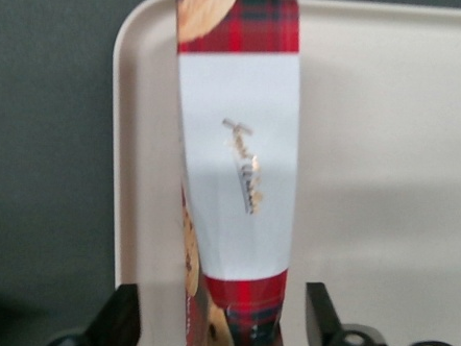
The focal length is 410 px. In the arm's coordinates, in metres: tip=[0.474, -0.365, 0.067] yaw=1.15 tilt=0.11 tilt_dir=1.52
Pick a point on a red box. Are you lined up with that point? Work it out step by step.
Red box: pixel (246, 199)
Going straight down, the gripper lands at: (218, 293)
Offset right in the picture ≈ 0.007 m
Offset up in the picture ≈ 0.047 m
Picture right, in the arm's axes = (cos(yaw), sin(yaw)) = (cos(1.15), sin(1.15)) = (0.408, 0.913)
Picture up, in the arm's axes = (-sin(yaw), cos(yaw)) = (-0.913, 0.408)
Move = offset right * picture right + offset up * picture up = 0.007 * (0.408, 0.913) + 0.047 * (-0.913, 0.408) = (-0.040, 0.026) m
Target = tip + move = (0.474, -0.365) + (-0.040, 0.026) = (0.434, -0.339) m
Distance to move = sqrt((-0.040)^2 + 0.026^2) = 0.048 m
Lined up (within 0.02 m)? 0.048 >= 0.02, so no
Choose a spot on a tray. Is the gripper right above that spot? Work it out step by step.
Tray: pixel (433, 169)
Going straight down, the gripper lands at: (218, 293)
Offset right in the picture ≈ 0.123 m
Offset up in the picture ≈ 0.040 m
Picture right, in the arm's axes = (cos(yaw), sin(yaw)) = (cos(1.15), sin(1.15)) = (0.408, 0.913)
Picture up, in the arm's axes = (-sin(yaw), cos(yaw)) = (-0.913, 0.408)
Move = offset right * picture right + offset up * picture up = 0.123 * (0.408, 0.913) + 0.040 * (-0.913, 0.408) = (0.014, 0.129) m
Target = tip + move = (0.474, -0.365) + (0.014, 0.129) = (0.488, -0.236) m
Distance to move = sqrt(0.014^2 + 0.129^2) = 0.130 m
Lined up (within 0.02 m)? 0.130 >= 0.02, so no
